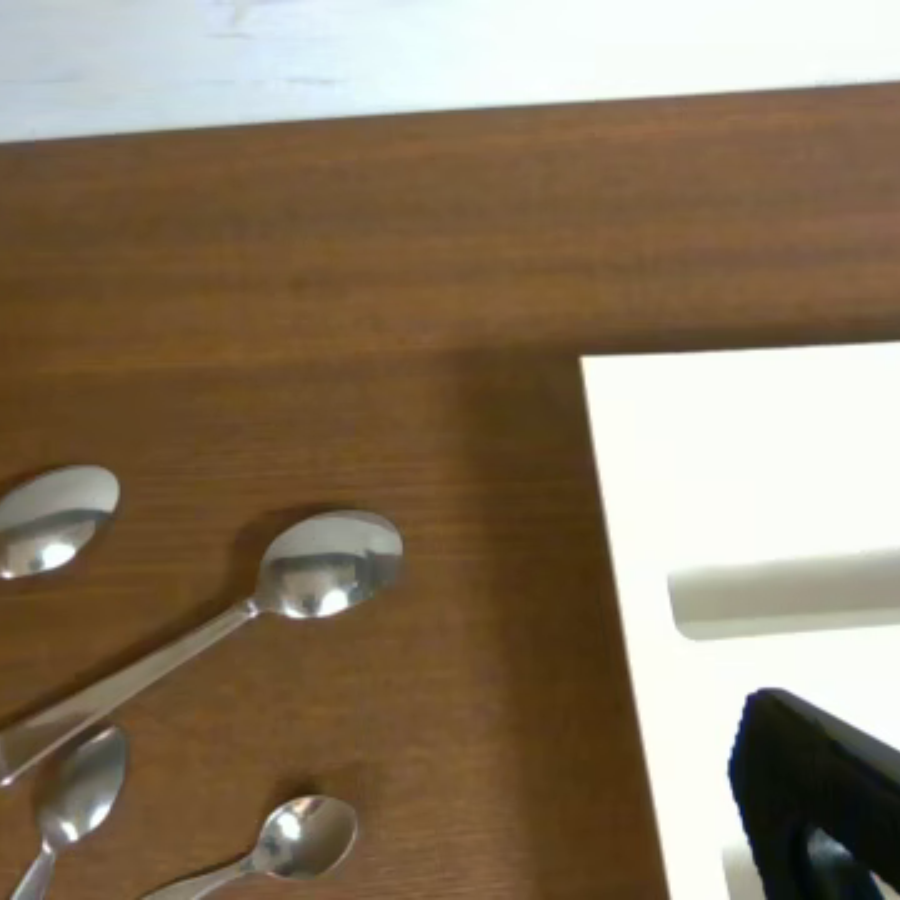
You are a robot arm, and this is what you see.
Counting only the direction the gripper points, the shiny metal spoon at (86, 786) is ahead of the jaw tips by 14.8 cm.
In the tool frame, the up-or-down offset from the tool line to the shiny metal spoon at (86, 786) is 17.6 cm down.
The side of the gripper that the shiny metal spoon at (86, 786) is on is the left.
